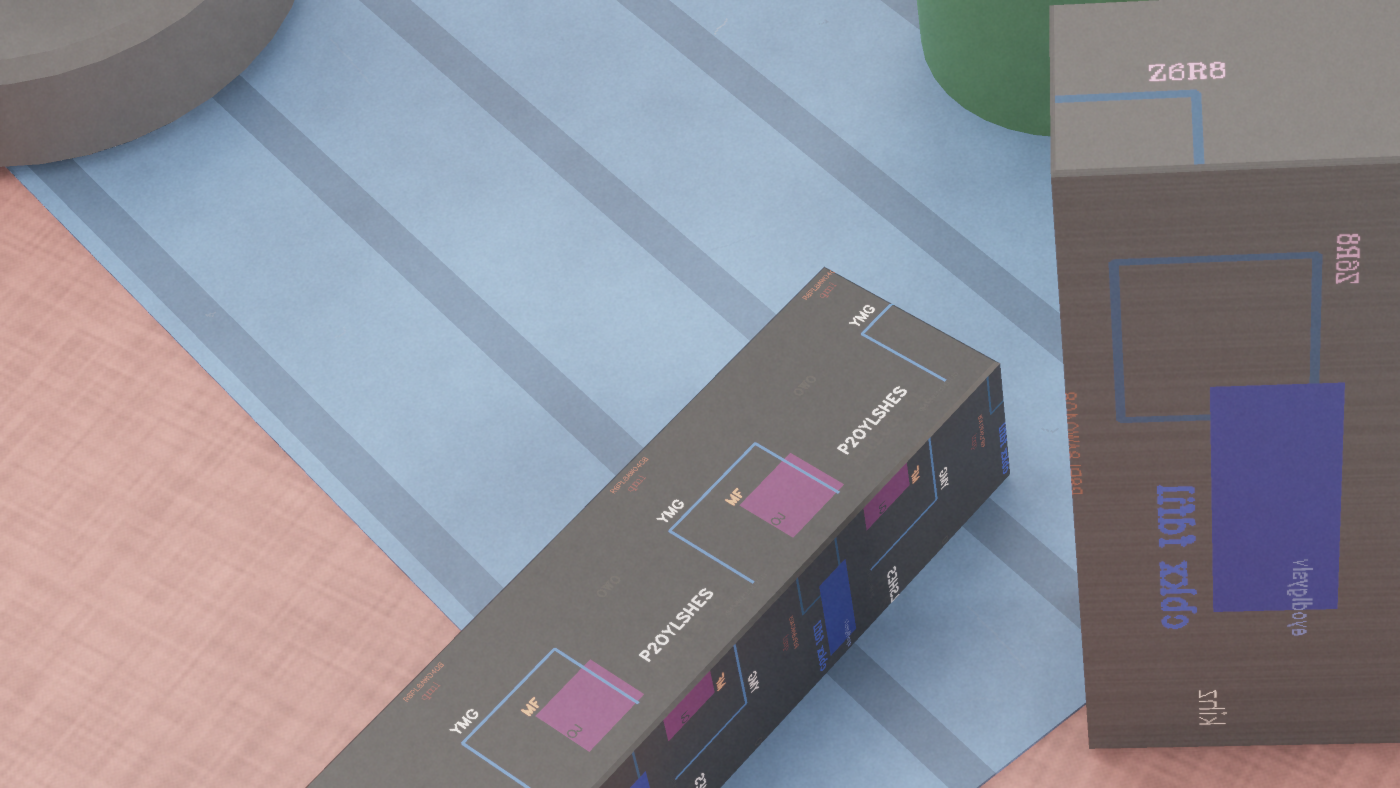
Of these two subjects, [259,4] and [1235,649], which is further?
[259,4]

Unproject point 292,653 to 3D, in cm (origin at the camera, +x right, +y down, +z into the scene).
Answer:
(-8.5, 5.4, 71.9)

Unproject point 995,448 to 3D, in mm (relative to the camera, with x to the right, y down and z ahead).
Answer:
(61, 11, 712)

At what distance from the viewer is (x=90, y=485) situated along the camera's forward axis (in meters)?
0.754

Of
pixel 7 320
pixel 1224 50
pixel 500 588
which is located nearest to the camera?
pixel 1224 50

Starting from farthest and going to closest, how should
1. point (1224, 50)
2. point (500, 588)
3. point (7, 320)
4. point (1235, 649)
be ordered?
point (7, 320) → point (500, 588) → point (1235, 649) → point (1224, 50)

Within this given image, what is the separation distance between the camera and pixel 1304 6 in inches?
22.28

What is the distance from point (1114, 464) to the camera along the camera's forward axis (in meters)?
0.608

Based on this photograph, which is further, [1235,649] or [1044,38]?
[1044,38]

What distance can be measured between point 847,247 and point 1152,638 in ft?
0.502

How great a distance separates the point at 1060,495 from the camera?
71.9 centimetres

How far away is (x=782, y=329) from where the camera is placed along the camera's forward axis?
0.707 m

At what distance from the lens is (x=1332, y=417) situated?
594mm

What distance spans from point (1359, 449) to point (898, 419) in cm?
11.6

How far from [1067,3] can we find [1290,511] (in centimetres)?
17.2

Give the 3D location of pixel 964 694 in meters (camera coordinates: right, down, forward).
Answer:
(0.053, 0.060, 0.692)

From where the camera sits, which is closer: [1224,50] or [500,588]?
[1224,50]

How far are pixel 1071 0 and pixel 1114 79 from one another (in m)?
0.191

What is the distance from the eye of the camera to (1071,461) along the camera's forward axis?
60.8 cm

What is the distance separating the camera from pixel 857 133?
79.1cm

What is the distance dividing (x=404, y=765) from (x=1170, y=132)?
198 mm

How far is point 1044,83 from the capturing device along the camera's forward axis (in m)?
0.769

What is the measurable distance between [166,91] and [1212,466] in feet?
1.000
